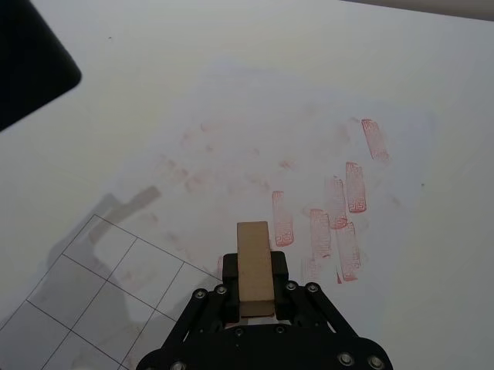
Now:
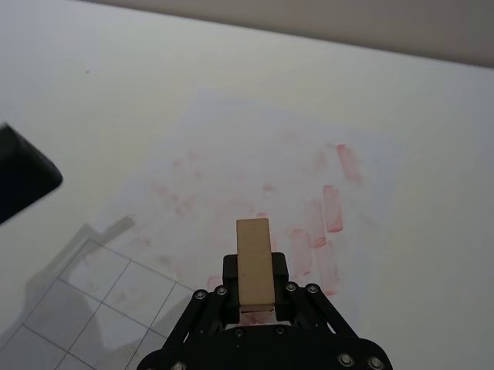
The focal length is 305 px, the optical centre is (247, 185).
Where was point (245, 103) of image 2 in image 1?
[261, 74]
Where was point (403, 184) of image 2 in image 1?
[434, 162]
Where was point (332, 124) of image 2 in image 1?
[356, 96]
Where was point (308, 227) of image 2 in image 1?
[328, 207]
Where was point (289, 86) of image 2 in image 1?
[309, 56]
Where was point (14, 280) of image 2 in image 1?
[18, 254]
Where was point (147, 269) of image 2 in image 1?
[154, 247]
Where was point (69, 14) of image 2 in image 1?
out of view
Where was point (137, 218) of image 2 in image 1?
[144, 193]
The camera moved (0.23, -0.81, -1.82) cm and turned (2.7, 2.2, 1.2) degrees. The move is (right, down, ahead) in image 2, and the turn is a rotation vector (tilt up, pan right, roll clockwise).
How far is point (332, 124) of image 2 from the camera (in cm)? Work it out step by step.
In image 1: (356, 96)
Lens distortion: small
With the camera's turn undone = (356, 96) rotated by (-2.7, -2.2, -1.2) degrees = (340, 110)
Parallax in y = 110 - 124 = -14 px
Pixels from centre = 110 - 185 = -75 px
Depth = (focal length * move down - pixels from centre * move ahead) / parallax = (305 * (-0.81) - (-75) * (-1.82)) / (-14) = (-247.05 - 136.5) / (-14) = -383.55 / (-14) = 27.4 cm
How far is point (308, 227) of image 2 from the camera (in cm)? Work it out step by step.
In image 1: (328, 207)
Lens distortion: small
With the camera's turn undone = (328, 207) rotated by (-2.7, -2.2, -1.2) degrees = (316, 220)
Parallax in x = 316 - 308 = 8 px, too small to triangulate
Estimated depth: about 23.4 cm
